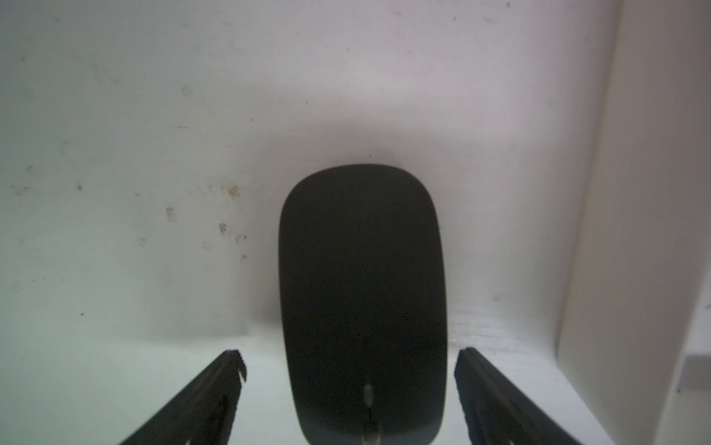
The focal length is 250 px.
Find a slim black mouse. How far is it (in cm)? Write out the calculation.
Pixel: (339, 349)
Edges: (281, 309), (445, 302)
Size in pixels = sqrt((445 - 281)**2 + (309 - 302)**2) = 164 px
Actual size ~ 5.7 cm
Depth = focal length * actual size / size in pixels = 250 * 5.7 / 164 = 8.7 cm
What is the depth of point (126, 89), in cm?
9.3
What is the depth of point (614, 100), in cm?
8.5
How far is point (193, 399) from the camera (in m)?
0.069
